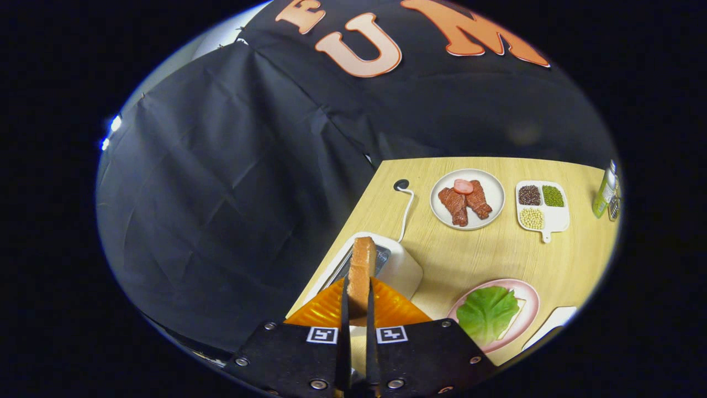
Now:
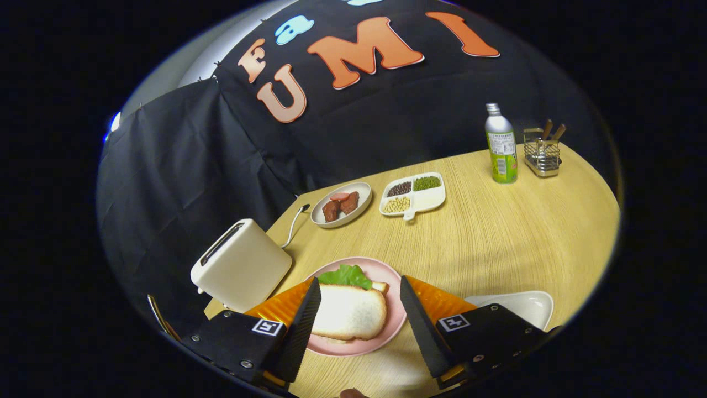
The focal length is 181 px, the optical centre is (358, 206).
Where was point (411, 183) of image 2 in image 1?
[539, 191]
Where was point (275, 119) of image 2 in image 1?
[347, 72]
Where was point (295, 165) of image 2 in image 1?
[367, 123]
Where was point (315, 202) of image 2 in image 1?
[418, 182]
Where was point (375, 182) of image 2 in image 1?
[494, 172]
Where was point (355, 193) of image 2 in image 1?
[477, 184]
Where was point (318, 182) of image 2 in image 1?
[395, 143]
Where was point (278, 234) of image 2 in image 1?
[377, 220]
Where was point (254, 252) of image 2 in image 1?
[405, 281]
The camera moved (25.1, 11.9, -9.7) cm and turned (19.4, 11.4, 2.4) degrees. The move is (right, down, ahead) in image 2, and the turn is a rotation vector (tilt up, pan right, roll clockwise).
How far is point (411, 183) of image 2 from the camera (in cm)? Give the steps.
In image 1: (539, 191)
Lens distortion: too large to triangulate
Depth by eye ~ 46.7 cm
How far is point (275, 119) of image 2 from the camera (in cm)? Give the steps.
In image 1: (347, 72)
Lens distortion: too large to triangulate
Depth by eye ~ 79.7 cm
